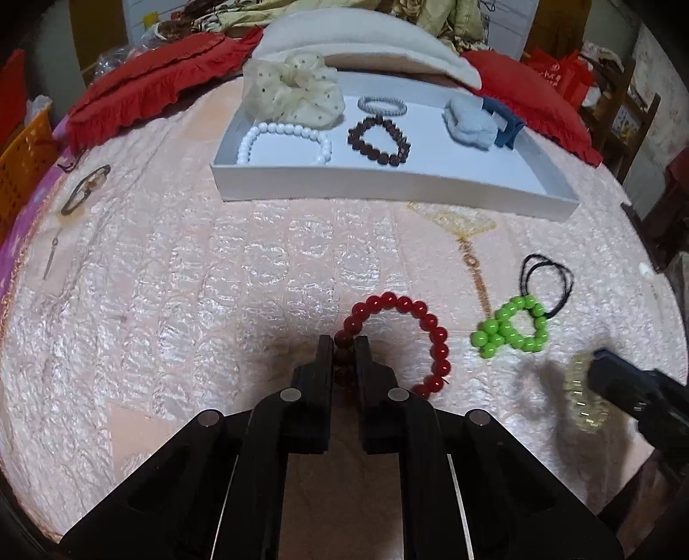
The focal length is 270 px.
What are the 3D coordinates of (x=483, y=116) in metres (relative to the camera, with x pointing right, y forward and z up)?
(0.158, 0.221, 0.184)

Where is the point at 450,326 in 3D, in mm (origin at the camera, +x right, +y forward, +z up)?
(62, 142, -25)

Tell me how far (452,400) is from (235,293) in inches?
5.20

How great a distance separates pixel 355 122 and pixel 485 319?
0.731 ft

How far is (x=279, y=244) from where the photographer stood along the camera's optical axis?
16.0cm

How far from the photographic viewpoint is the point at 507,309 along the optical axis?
0.477 ft

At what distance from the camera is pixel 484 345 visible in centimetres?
13.4

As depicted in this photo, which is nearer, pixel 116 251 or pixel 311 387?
pixel 311 387

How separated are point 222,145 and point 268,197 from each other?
2.22 inches

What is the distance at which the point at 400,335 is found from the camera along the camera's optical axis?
0.14m

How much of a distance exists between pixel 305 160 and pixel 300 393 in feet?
0.60

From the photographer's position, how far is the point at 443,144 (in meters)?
0.23

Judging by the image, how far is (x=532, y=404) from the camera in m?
0.12

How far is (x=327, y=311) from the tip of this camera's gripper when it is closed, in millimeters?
23

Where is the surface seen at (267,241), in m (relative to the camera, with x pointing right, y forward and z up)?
(-0.046, 0.161, 0.026)

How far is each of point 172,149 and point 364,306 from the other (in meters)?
0.24

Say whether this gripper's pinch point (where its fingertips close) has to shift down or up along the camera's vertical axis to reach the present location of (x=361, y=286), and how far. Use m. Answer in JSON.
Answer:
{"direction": "up", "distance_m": 0.033}

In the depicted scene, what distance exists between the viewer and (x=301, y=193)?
17.6cm

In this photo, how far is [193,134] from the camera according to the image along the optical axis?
21.7 cm

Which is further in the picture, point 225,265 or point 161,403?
point 225,265

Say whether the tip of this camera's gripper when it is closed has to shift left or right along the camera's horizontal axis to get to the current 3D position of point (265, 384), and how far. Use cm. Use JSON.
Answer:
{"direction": "left", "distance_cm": 3.7}

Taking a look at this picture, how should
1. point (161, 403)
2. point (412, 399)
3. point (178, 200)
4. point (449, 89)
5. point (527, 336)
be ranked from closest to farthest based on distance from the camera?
point (412, 399) < point (161, 403) < point (527, 336) < point (178, 200) < point (449, 89)

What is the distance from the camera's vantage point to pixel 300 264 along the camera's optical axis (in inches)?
6.08

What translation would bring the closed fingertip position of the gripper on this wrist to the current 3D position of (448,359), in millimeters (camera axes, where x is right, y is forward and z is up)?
(59, 2, -7)

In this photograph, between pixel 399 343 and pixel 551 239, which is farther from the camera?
pixel 551 239

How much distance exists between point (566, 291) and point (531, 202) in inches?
3.25

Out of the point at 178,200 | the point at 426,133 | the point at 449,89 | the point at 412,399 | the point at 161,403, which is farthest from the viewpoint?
the point at 449,89
